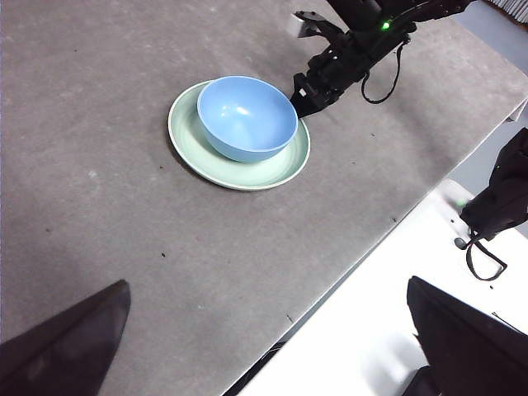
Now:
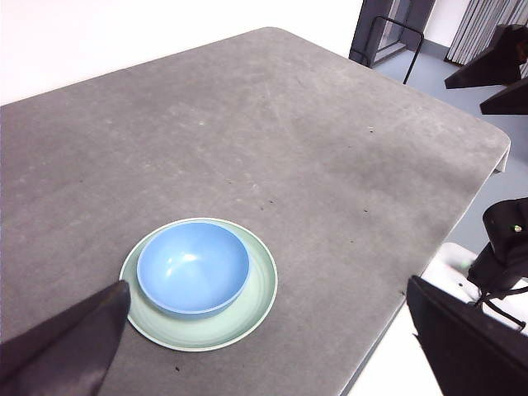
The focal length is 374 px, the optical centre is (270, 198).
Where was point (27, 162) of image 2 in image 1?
[17, 19]
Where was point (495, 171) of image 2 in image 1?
[508, 119]
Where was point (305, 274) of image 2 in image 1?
[302, 187]
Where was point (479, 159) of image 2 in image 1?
[498, 102]
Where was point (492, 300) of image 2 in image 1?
[480, 241]
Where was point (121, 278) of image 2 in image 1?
[112, 159]
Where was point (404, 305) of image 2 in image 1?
[393, 231]
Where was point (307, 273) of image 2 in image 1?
[303, 186]
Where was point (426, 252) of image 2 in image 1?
[426, 184]
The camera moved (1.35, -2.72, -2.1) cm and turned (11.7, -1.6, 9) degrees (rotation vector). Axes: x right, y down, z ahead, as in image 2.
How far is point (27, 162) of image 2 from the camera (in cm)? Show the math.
Match in image 1: (17, 19)
Lens distortion: small
Without the rotation = (17, 19) rotated by (-11.7, 1.6, -9) degrees = (30, 144)
Shift in y = 144 - 162 = -18 px
Pixels from centre = 144 - 198 = -54 px
Depth = (focal length * move down - pixels from centre * move ahead) / shift = (374 * (-2.72) - (-54) * (-2.1)) / (-18) = (-1017.28 - 113.4) / (-18) = -1130.68 / (-18) = 62.8 cm
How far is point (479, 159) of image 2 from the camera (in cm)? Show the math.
Match in image 1: (498, 102)
Lens distortion: small
Without the rotation = (498, 102) rotated by (-11.7, 1.6, -9) degrees = (491, 145)
Shift in y = 145 - 159 = -14 px
Pixels from centre = 145 - 198 = -53 px
Depth = (focal length * move down - pixels from centre * move ahead) / shift = (374 * (-2.72) - (-53) * (-2.1)) / (-14) = (-1017.28 - 111.3) / (-14) = -1128.58 / (-14) = 80.6 cm
